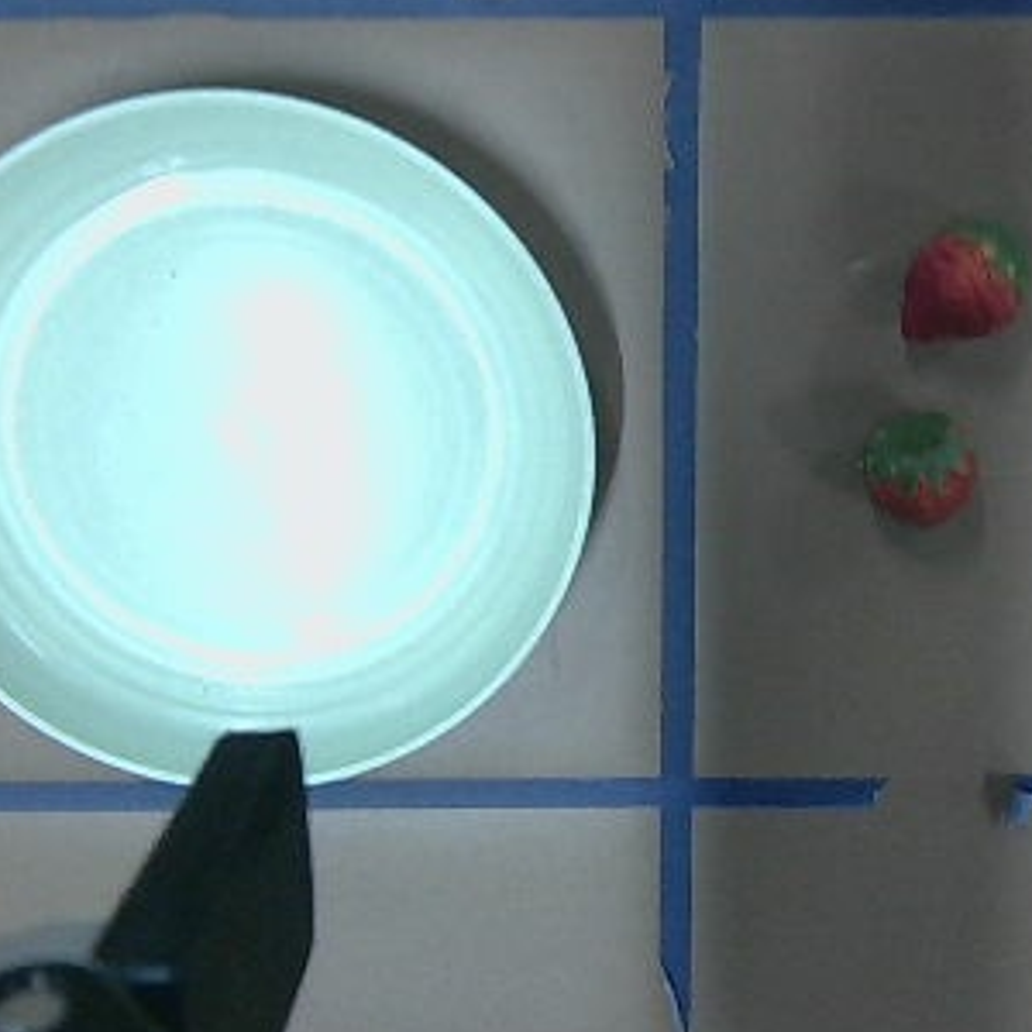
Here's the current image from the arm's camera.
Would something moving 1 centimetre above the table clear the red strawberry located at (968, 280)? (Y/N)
N
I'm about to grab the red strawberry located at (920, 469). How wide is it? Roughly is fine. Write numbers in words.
three centimetres
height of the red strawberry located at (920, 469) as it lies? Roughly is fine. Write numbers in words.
three centimetres
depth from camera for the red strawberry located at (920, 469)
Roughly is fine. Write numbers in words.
forty-four centimetres
